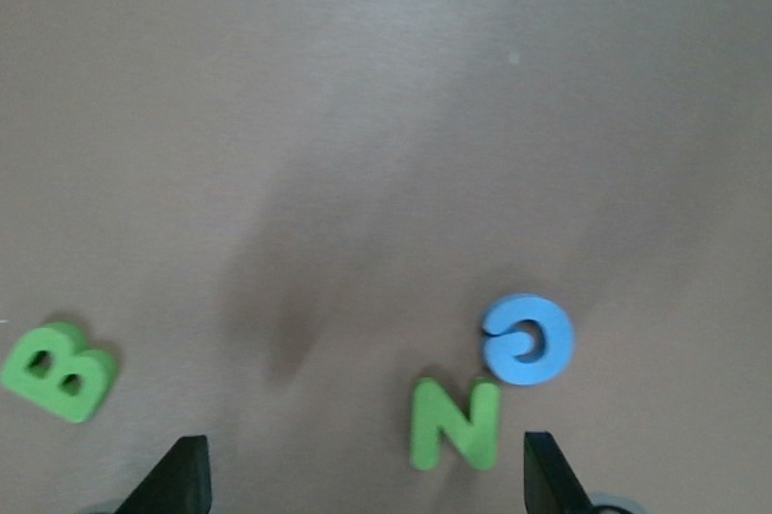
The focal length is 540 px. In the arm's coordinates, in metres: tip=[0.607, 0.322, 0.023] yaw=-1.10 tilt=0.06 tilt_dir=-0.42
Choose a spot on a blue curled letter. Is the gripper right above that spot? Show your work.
Blue curled letter: pixel (510, 356)
Where the gripper would land: (367, 412)
Error right in the picture: about 0.049 m
Error up in the picture: about 0.020 m
Picture right, in the arm's axes = (cos(yaw), sin(yaw)) = (cos(-1.10), sin(-1.10)) = (0.454, -0.891)
Picture up, in the arm's axes = (-sin(yaw), cos(yaw)) = (0.891, 0.454)
Move = error right * picture right + error up * picture up = 0.049 * (0.454, -0.891) + 0.020 * (0.891, 0.454) = (0.040, -0.035) m
Goal = tip + move = (0.607, 0.322) + (0.040, -0.035) = (0.647, 0.287) m
Distance to move = sqrt(0.040^2 + (-0.035)^2) = 0.053 m
Lined up (within 0.02 m)? 0.053 >= 0.02, so no
